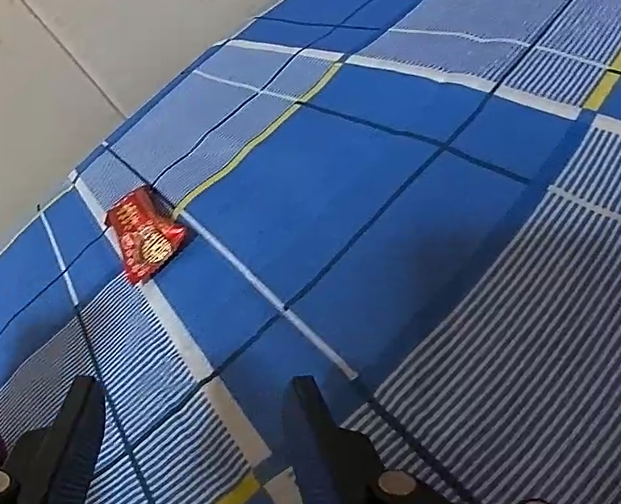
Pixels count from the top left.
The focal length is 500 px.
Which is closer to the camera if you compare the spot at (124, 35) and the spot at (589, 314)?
the spot at (589, 314)
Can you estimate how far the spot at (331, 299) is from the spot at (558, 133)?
112 mm
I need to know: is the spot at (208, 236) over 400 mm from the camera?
no
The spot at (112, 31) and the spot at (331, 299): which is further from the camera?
the spot at (112, 31)
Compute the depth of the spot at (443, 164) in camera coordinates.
194 mm
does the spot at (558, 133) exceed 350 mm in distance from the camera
no
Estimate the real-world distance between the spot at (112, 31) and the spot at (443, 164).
355 mm
